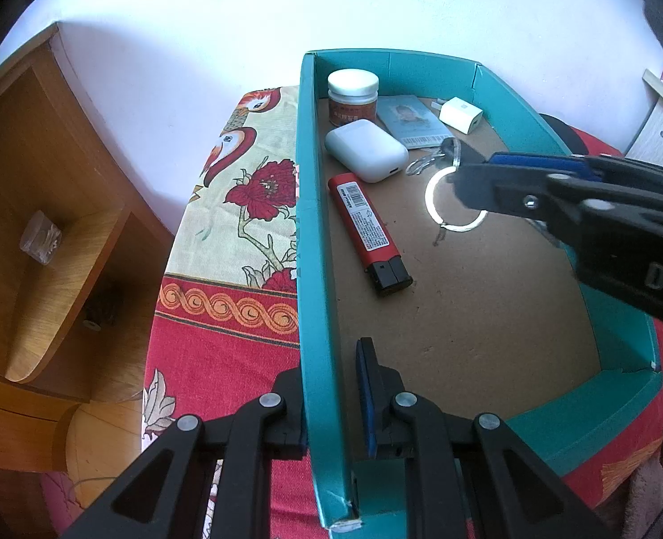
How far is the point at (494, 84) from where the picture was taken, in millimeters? Roughly 205 millimeters.
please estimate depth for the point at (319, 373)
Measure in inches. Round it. Roughly 3 inches.
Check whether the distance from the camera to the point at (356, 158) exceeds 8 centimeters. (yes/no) Yes.
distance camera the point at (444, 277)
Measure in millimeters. Roughly 166 millimeters.
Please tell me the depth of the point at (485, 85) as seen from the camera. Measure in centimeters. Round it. Roughly 22 centimeters.
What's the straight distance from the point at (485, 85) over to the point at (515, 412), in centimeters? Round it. Roughly 32 centimeters.
